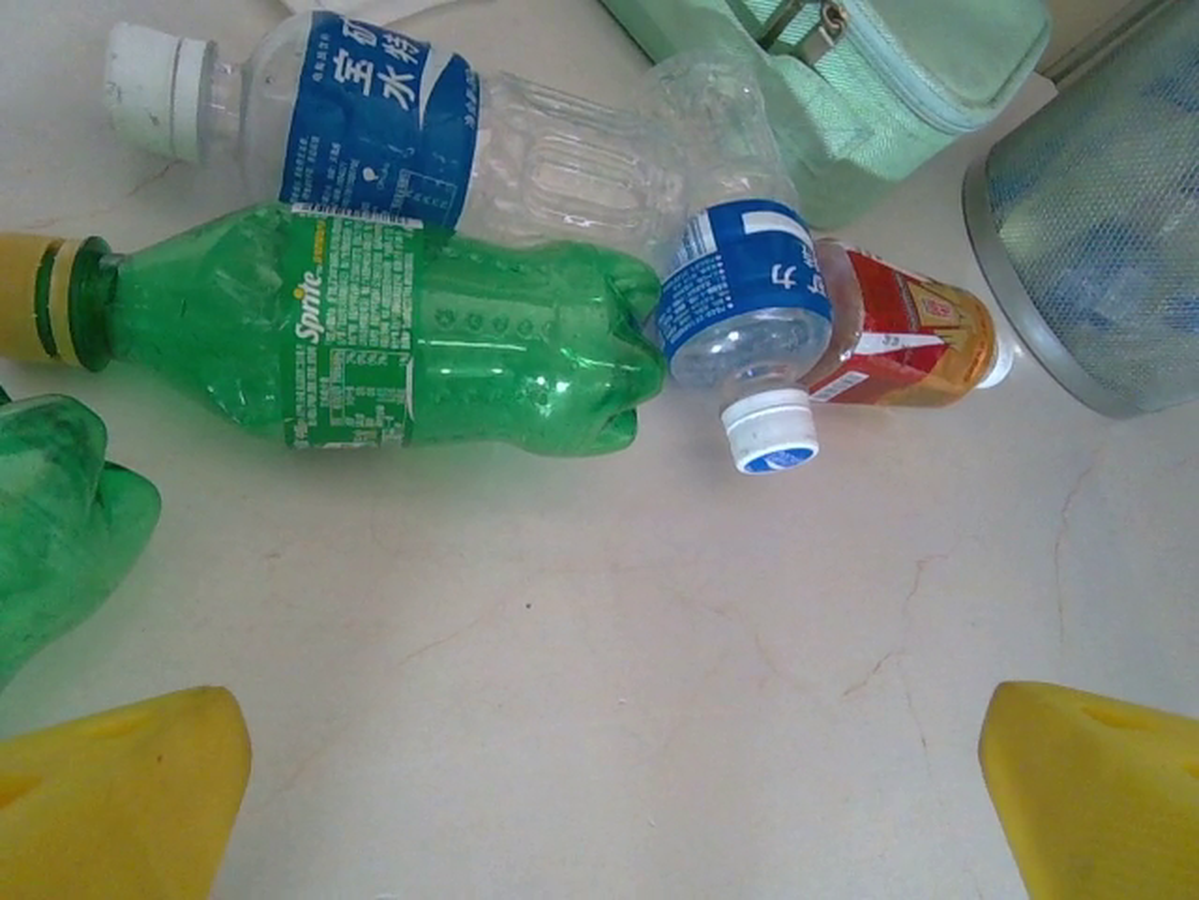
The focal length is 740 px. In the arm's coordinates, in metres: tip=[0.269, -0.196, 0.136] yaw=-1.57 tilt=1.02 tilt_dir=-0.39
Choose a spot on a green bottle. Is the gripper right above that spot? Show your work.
Green bottle: pixel (326, 329)
Going straight down, the gripper lands at: (364, 770)
Offset right in the image: about -0.035 m
Offset up in the image: about 0.088 m
Image right, in the arm's axes = (cos(yaw), sin(yaw)) = (cos(-1.57), sin(-1.57)) = (0.001, -1.000)
Image up, in the arm's axes = (-sin(yaw), cos(yaw)) = (1.000, 0.001)
Move = offset right * image right + offset up * image up = -0.035 * (0.001, -1.000) + 0.088 * (1.000, 0.001) = (0.088, 0.035) m
Target = tip + move = (0.269, -0.196) + (0.088, 0.035) = (0.357, -0.161) m
Length of the move = sqrt(0.088^2 + 0.035^2) = 0.095 m
Lined up (within 0.02 m)? 0.095 >= 0.02, so no
